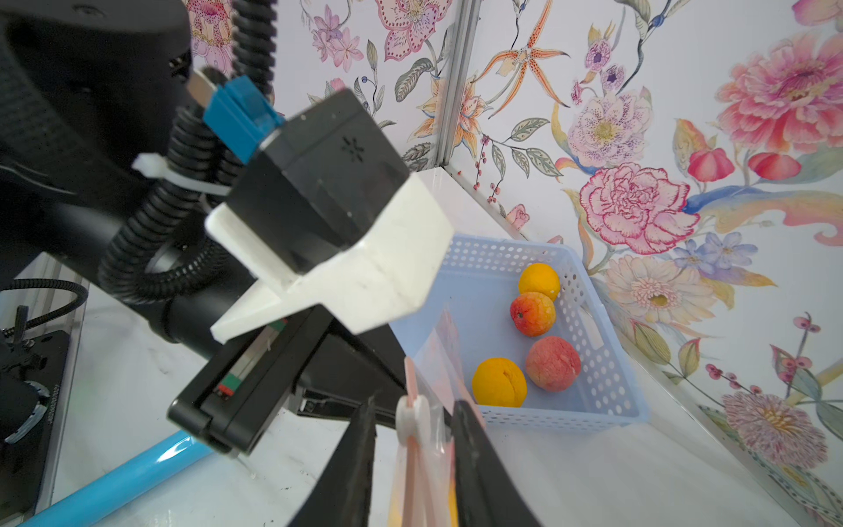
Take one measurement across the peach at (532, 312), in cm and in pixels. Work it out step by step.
Real size ~ 6.2 cm
Opposite edges: (514, 322), (553, 303)
Size in the image = sqrt((553 - 514)**2 + (322 - 303)**2) = 43 px
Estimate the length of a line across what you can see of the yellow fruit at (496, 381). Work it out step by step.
Real size ~ 6.4 cm
Opposite edges: (472, 380), (526, 384)
Size in the image = sqrt((526 - 472)**2 + (384 - 380)**2) = 54 px
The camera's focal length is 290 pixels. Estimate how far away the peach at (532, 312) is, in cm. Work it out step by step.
Distance from the camera = focal length * real size / size in the image = 290 * 6.2 / 43 = 41.8 cm
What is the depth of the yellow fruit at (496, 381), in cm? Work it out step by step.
Distance from the camera = focal length * real size / size in the image = 290 * 6.4 / 54 = 34.4 cm
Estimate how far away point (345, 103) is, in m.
0.067
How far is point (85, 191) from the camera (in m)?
0.091
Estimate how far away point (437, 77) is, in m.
0.677
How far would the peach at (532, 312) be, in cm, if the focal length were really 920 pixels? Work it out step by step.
Distance from the camera = focal length * real size / size in the image = 920 * 6.2 / 43 = 132.7 cm
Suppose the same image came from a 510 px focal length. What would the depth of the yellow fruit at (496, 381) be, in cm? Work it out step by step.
Distance from the camera = focal length * real size / size in the image = 510 * 6.4 / 54 = 60.4 cm
